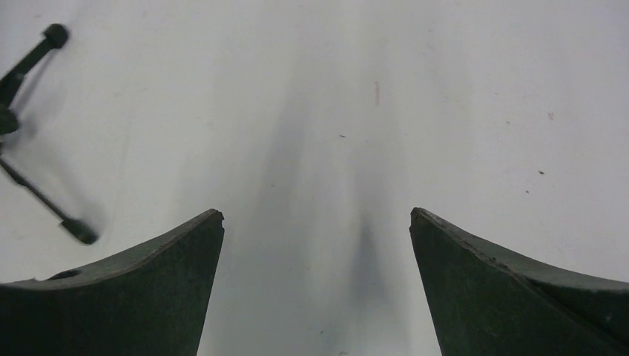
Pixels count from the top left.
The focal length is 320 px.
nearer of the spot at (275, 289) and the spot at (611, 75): the spot at (275, 289)
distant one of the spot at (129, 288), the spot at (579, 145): the spot at (579, 145)
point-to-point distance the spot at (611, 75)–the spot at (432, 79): 15.3 cm
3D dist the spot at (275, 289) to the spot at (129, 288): 14.1 cm
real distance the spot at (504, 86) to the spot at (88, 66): 36.5 cm
